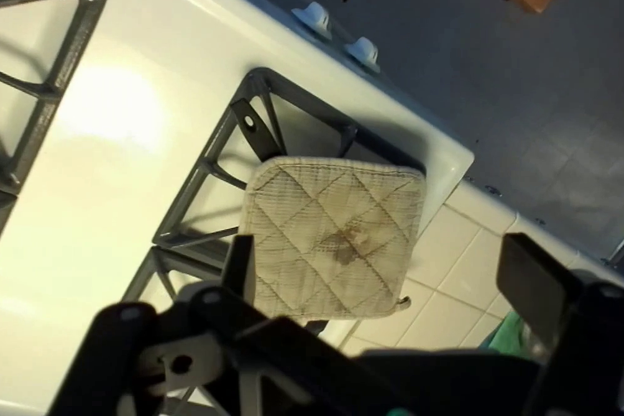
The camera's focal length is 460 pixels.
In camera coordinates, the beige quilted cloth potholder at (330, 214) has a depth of 0.459 m.
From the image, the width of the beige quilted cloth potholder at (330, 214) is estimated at 0.189 m.
